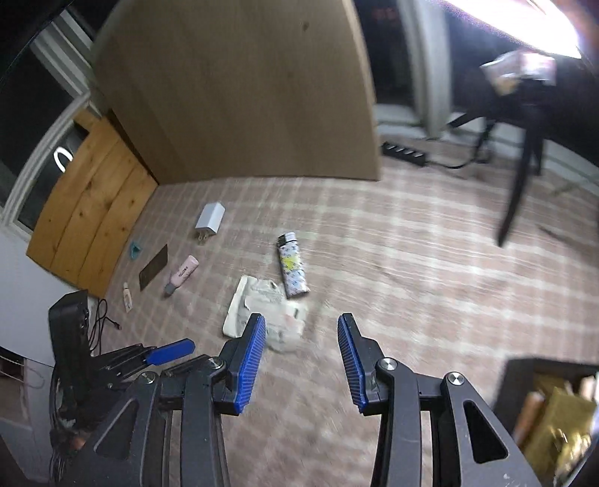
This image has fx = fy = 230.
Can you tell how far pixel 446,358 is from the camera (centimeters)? 16.9 cm
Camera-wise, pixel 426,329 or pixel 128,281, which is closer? pixel 426,329
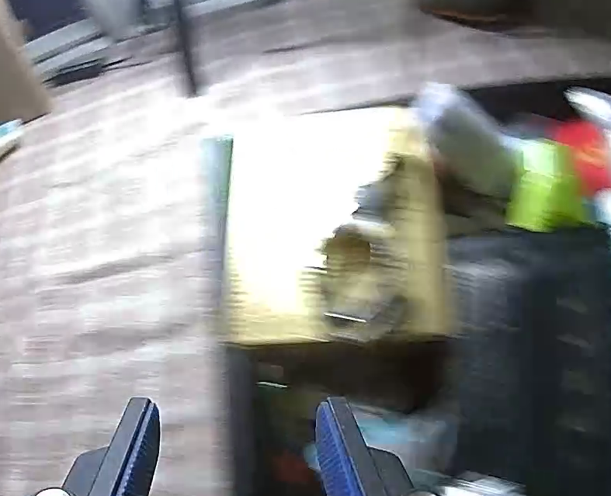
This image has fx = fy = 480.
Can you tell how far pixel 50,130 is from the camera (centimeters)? 41.8 cm
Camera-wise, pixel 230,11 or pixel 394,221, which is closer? pixel 394,221
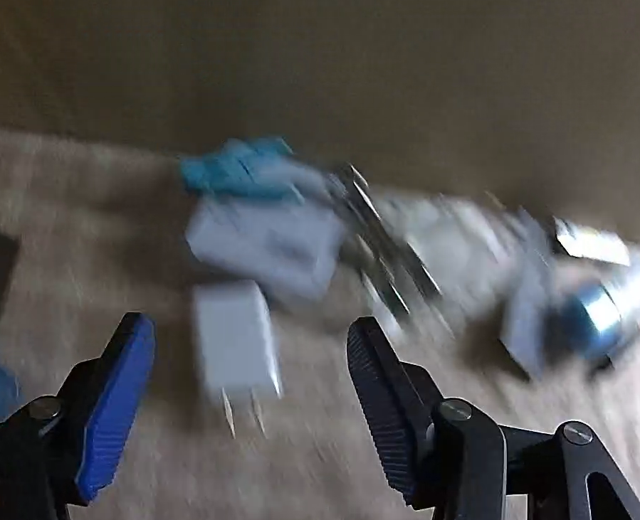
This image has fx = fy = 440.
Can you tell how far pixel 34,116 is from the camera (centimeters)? 19.7 cm
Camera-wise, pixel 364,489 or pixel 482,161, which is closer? pixel 364,489
